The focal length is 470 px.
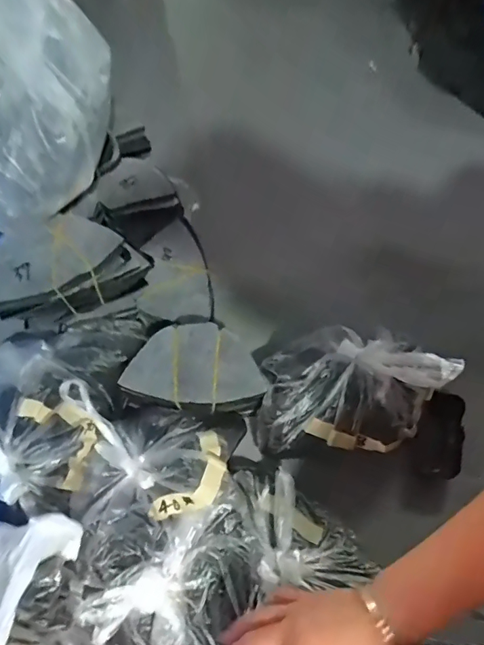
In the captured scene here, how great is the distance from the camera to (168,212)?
2.199 feet

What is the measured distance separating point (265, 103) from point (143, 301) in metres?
0.579

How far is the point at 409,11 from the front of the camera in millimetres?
1051

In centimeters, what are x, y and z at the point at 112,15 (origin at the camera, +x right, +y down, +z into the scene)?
(-26.7, -60.3, 114.6)

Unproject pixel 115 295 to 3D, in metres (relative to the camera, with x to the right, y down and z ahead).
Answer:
(-0.162, -0.025, 0.628)

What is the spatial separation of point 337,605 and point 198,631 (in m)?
0.162

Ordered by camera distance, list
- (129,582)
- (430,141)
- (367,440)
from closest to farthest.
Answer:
(129,582) < (367,440) < (430,141)

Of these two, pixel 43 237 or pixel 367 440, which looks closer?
pixel 367 440

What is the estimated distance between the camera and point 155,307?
2.054 ft

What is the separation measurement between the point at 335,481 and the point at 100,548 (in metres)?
0.268

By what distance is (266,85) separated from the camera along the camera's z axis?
3.280 feet

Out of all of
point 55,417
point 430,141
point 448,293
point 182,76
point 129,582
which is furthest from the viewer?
point 182,76

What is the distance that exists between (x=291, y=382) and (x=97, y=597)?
0.996ft

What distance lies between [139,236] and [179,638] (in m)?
0.510

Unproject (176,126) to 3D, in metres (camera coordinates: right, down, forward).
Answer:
(-0.149, -0.419, 1.202)

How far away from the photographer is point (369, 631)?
0.294m

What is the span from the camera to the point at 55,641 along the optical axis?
388 mm

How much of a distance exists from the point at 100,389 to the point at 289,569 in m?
0.281

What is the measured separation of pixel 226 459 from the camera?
470 millimetres

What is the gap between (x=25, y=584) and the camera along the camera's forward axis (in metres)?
0.300

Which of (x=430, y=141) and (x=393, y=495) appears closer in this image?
(x=393, y=495)

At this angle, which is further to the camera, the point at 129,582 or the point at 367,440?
the point at 367,440

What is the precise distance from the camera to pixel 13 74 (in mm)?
522
